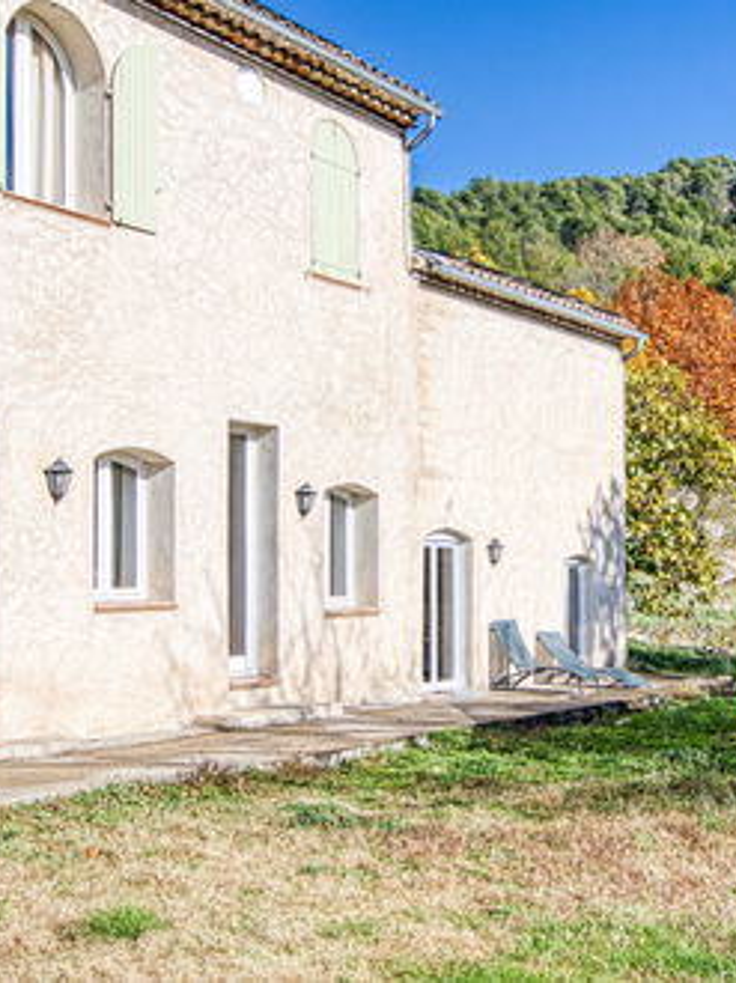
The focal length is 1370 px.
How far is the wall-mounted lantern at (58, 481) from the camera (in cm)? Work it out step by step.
Endpoints: (57, 458), (57, 504)
Actual size ~ 38.0 cm
Apparent size = 504 - 458 = 46 px
Distance = focal length * actual size / apparent size = 1370 * 38.0 / 46 = 1131.7 cm
